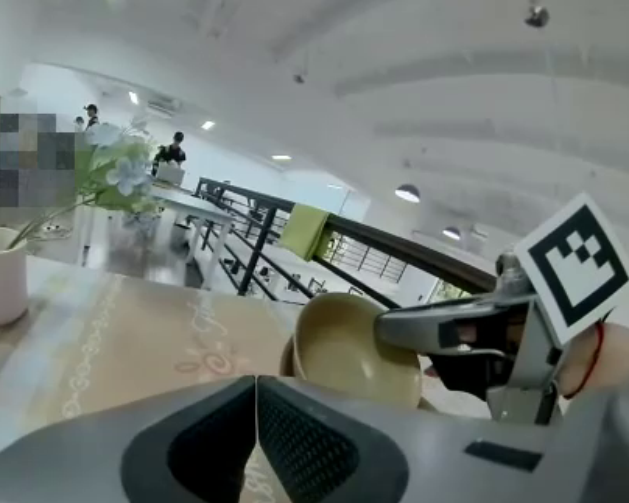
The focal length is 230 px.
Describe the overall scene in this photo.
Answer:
A table with a patterned cloth is in the foreground, with a vase of pale flowers on the left and a second gripper at a tan bowl on the right. Behind it are a dark railing with a green cloth hung over it, a white table and a few people. The room is bright, with white walls and a white ceiling with lights.
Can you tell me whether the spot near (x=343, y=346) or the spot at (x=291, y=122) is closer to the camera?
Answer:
The spot near (x=343, y=346)
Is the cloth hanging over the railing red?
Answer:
No, the cloth on the railing is green.
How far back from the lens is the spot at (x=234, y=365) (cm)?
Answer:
~26.9 centimetres
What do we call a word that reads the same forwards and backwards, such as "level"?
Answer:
It is called a palindrome.
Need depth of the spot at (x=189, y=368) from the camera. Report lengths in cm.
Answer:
~22.3 centimetres
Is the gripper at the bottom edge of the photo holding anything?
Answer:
No, its dark padded jaws look closed with nothing held between them.
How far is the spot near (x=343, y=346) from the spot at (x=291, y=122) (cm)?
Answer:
~373.8 centimetres
